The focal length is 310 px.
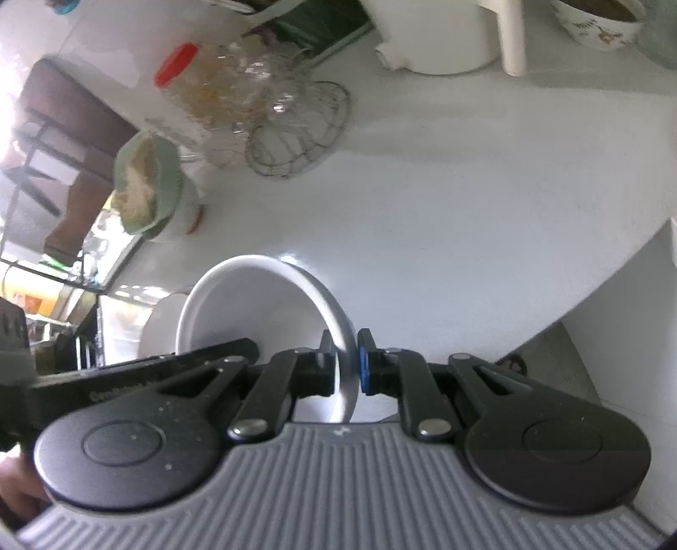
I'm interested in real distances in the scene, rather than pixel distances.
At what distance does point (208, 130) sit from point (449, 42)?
358mm

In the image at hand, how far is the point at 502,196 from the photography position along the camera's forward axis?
0.844 ft

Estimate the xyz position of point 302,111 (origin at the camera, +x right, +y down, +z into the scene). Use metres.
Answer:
(-0.044, -0.156, 0.306)

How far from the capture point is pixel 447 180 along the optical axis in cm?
28.7

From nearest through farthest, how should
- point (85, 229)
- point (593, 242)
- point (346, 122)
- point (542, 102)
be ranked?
point (593, 242)
point (542, 102)
point (346, 122)
point (85, 229)

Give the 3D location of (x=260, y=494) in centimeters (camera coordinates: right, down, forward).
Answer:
(-1.3, 3.7, 3.7)

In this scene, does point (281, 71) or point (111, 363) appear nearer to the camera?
point (281, 71)

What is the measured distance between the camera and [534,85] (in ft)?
0.881

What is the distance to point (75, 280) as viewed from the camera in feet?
1.627

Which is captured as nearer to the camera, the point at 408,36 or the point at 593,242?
the point at 593,242

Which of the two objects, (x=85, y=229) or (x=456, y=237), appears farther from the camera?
(x=85, y=229)

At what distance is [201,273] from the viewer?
40.8cm

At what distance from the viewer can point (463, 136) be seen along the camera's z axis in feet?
0.959

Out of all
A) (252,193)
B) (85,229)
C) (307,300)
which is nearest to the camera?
(307,300)

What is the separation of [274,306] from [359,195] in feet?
0.606

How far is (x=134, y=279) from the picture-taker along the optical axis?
0.503 metres

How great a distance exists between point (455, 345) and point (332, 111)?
0.319m

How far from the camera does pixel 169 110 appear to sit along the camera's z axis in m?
0.401

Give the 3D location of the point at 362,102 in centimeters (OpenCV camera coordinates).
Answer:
(2.4, -20.2, 36.9)

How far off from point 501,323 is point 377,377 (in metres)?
0.180

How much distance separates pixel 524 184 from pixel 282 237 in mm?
264

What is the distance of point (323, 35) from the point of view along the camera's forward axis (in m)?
0.401

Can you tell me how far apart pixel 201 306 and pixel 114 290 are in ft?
1.835
